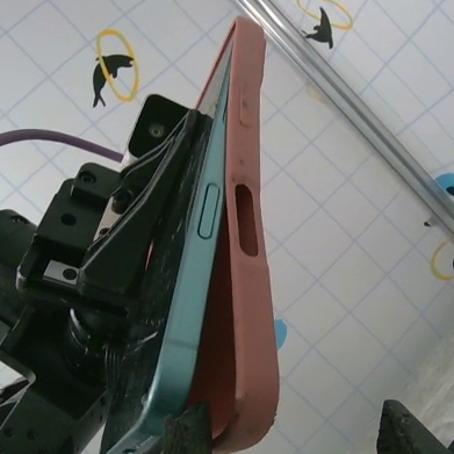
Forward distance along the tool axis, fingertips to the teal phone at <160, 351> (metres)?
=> About 0.014 m
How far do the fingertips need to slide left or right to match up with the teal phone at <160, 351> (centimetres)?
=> 3.1 cm to the left
